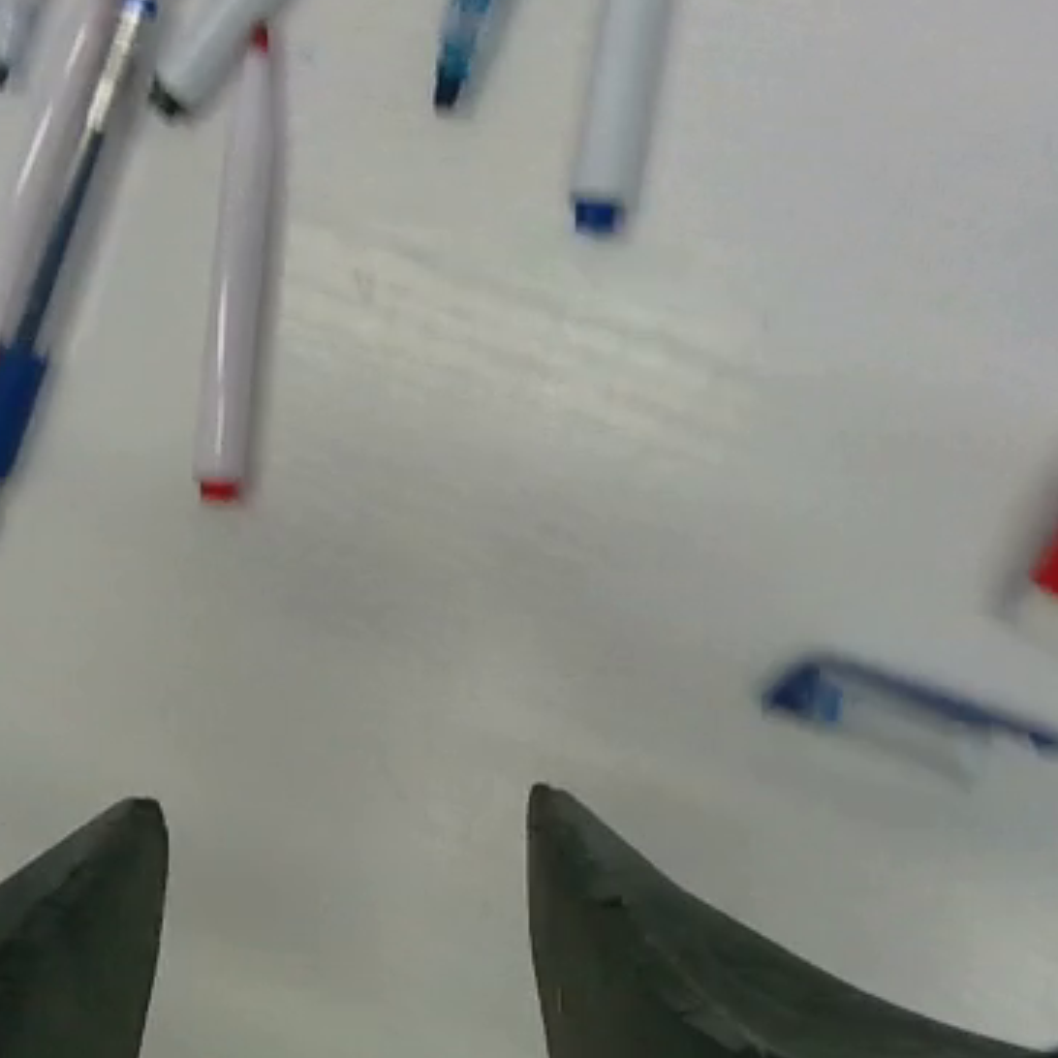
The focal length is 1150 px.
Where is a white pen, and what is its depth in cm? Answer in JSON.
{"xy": [245, 228], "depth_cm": 21.6}
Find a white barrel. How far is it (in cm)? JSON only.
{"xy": [18, 233], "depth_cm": 23.3}
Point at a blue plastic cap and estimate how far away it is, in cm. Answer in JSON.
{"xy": [600, 219], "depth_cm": 18.9}
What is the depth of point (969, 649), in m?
0.184
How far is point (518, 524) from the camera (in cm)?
20.8
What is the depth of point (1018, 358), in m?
0.174
